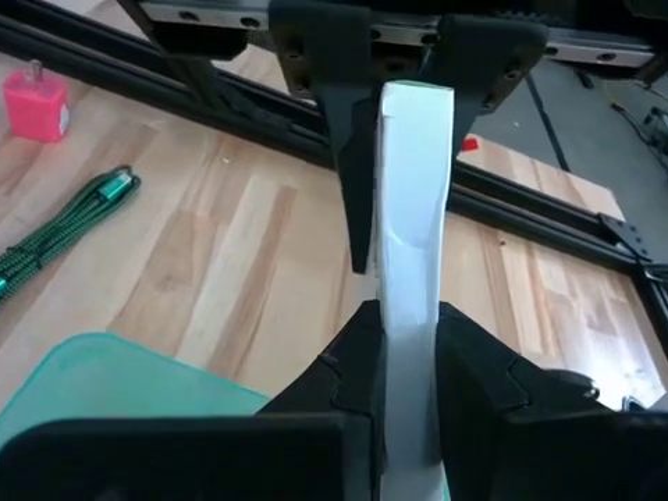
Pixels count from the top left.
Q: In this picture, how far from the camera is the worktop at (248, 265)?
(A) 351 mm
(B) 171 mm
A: (A) 351 mm
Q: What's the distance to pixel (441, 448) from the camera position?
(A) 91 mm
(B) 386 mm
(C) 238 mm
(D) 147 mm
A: (A) 91 mm
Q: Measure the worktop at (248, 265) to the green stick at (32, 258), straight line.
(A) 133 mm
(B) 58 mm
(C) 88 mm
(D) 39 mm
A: (A) 133 mm
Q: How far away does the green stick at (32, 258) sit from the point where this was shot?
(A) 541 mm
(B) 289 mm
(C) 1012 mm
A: (B) 289 mm
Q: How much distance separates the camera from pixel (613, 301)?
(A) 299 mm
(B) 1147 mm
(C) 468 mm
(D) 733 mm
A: (C) 468 mm
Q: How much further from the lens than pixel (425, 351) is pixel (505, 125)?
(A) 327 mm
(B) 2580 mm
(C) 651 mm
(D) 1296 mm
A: (B) 2580 mm
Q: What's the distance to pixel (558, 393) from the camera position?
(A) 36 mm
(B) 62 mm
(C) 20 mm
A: (B) 62 mm
